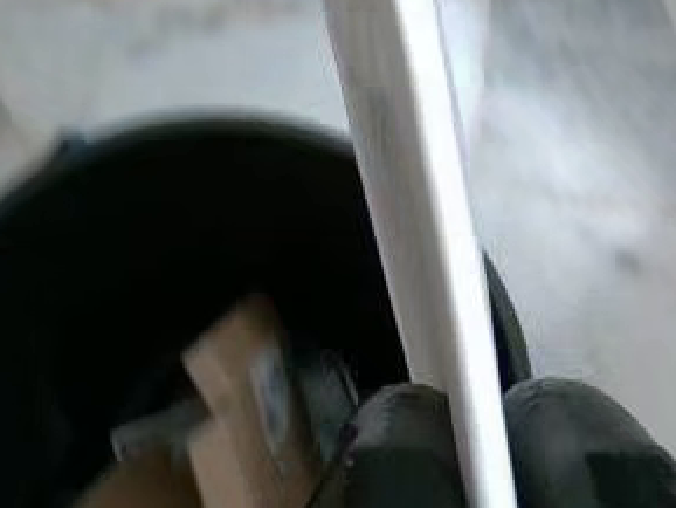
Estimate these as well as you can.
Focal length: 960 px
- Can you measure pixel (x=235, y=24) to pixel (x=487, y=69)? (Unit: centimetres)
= 21.5
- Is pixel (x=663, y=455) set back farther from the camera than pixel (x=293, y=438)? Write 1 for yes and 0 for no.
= 0
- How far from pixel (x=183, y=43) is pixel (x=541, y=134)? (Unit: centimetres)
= 30.7
